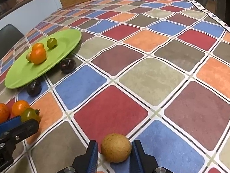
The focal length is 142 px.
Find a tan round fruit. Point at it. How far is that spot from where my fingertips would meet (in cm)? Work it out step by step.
Where the fingertips would meet: pixel (115, 144), depth ≈ 12.9 cm
Tan round fruit: pixel (116, 148), depth ≈ 11.0 cm
Ahead = object depth − fingertip depth = 11.0 − 12.9 = -1.9 cm
Right of the fingertips ≈ 0.0 cm
Down from the fingertips ≈ -0.3 cm
Straight-line distance = √(ahead² + right² + down²) = √((-1.9)² + 0.0² + (-0.3)²) = 1.9 cm
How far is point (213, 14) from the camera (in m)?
0.27
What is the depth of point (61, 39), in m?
0.32
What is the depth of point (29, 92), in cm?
20.3
